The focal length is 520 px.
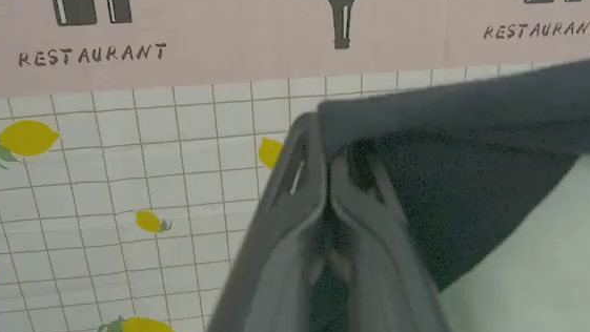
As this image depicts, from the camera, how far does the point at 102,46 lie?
24.48 inches

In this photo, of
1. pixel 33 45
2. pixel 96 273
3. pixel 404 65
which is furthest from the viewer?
pixel 96 273

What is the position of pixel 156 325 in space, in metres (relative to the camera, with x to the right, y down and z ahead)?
(-0.216, 0.244, 0.843)

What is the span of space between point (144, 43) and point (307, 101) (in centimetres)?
22.2

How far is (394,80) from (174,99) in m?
0.292

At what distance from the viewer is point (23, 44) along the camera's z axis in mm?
607

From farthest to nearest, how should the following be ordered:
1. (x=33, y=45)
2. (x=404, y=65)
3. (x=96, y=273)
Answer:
(x=96, y=273), (x=404, y=65), (x=33, y=45)

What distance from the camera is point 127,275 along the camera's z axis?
2.594ft

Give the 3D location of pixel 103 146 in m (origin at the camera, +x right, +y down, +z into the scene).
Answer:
(-0.252, -0.027, 0.686)

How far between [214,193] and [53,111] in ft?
0.777

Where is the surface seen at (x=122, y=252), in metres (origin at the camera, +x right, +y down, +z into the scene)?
(-0.248, 0.122, 0.769)

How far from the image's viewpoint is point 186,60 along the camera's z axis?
645mm

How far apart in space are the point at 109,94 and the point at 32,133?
11.3 centimetres

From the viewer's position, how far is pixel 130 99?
66.0 cm

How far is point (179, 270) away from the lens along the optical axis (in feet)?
2.617

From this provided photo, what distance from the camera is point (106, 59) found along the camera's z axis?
0.630 metres

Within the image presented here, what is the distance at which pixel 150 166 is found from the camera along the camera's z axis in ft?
2.329

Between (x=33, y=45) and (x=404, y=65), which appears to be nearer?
(x=33, y=45)

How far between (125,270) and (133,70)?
31.0 centimetres

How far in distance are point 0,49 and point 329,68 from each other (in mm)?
404

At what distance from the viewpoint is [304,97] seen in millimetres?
690

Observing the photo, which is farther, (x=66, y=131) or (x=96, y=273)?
(x=96, y=273)
